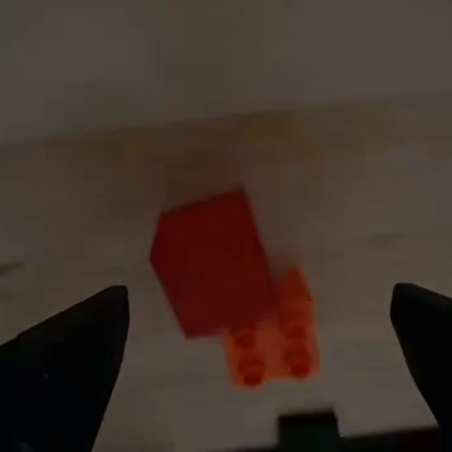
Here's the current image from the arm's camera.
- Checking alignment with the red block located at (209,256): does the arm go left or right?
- Left
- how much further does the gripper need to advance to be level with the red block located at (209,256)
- 0.9 cm
